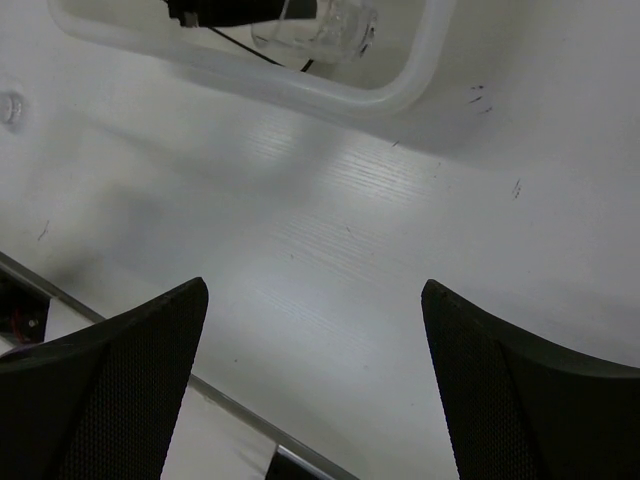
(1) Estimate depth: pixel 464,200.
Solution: ~0.359m
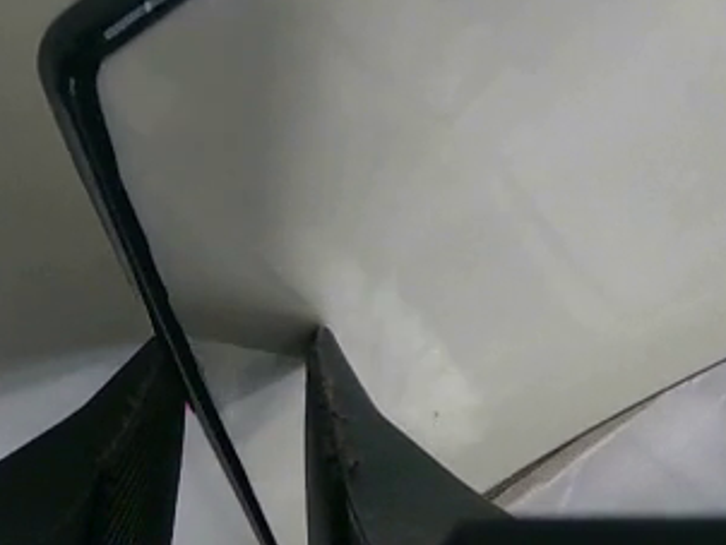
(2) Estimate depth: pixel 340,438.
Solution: ~0.099m
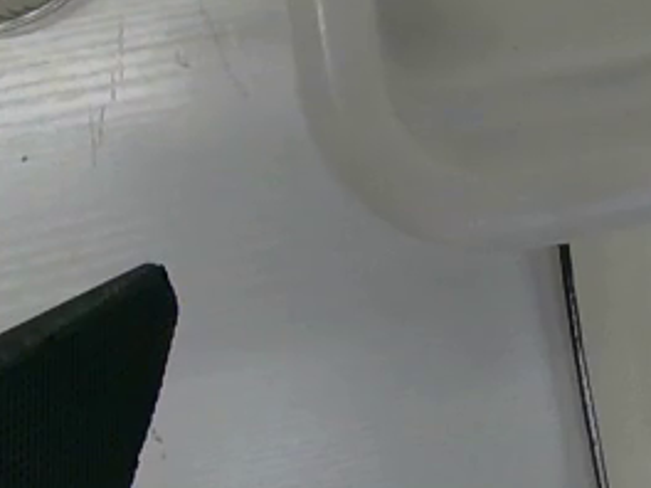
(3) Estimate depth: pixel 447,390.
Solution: ~0.351m
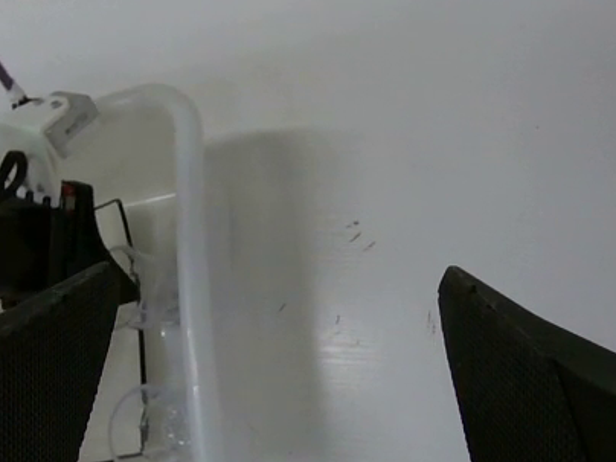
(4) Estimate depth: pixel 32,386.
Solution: ~0.105m
